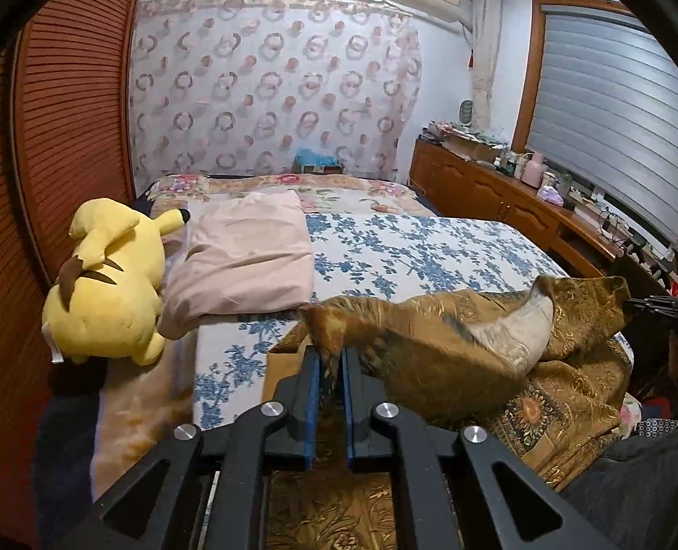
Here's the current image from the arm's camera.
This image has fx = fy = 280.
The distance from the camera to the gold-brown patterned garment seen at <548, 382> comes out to 227 millimeters.
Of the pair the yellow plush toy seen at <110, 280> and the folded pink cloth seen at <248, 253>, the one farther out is the yellow plush toy.
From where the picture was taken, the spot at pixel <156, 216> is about 860 millimeters away.
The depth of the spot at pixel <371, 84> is 1845 millimeters.
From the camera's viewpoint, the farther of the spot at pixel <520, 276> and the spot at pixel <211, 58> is the spot at pixel <211, 58>.
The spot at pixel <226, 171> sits 1928 millimeters from the camera.
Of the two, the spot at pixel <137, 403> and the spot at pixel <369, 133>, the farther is the spot at pixel <369, 133>.
